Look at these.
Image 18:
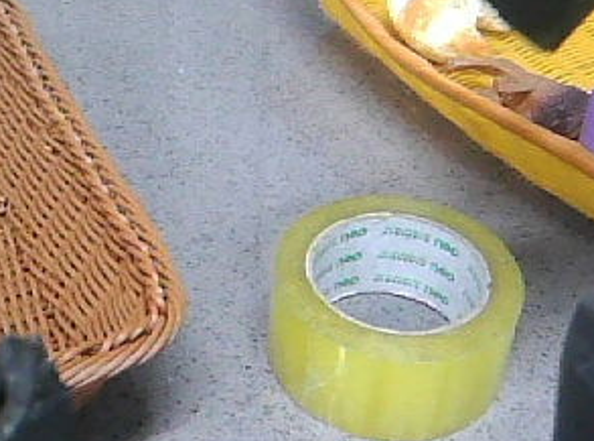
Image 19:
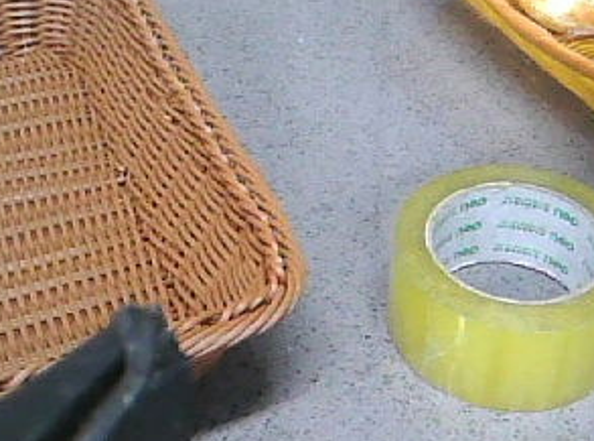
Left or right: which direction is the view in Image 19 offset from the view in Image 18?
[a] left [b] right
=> a
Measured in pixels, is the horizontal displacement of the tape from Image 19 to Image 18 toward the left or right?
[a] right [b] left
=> b
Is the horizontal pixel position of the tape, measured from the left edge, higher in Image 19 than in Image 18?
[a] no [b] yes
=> b
